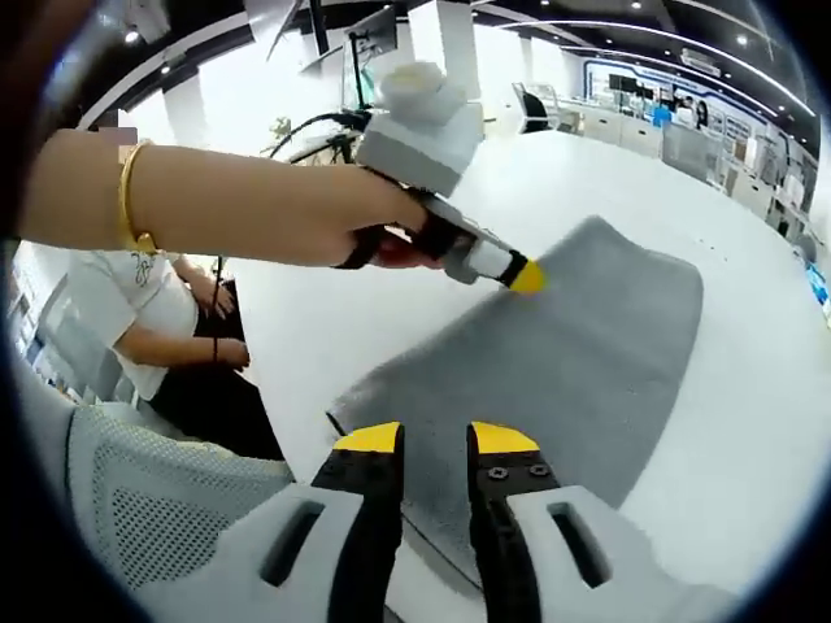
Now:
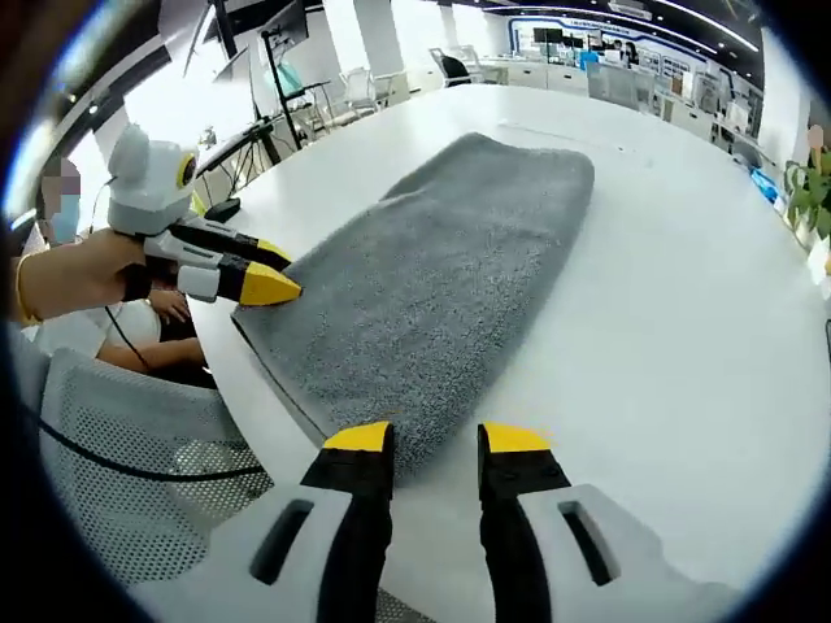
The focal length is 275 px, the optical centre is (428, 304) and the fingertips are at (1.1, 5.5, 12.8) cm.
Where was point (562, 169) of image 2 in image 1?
[678, 282]
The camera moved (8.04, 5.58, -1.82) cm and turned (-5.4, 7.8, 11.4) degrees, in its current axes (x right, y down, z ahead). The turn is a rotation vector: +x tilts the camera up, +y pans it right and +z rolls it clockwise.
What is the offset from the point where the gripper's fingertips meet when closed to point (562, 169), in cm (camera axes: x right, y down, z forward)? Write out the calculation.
In image 1: (678, 282)
Lens distortion: too large to triangulate
Estimated depth ≈ 24.3 cm
Right of the camera ≈ 14.4 cm
Down from the camera ≈ -14.5 cm
Offset = (right, down, depth) - fingertips = (14.4, -14.5, 24.3) - (1.1, 5.5, 12.8) = (13.3, -20.0, 11.5) cm
Between the fingers? no
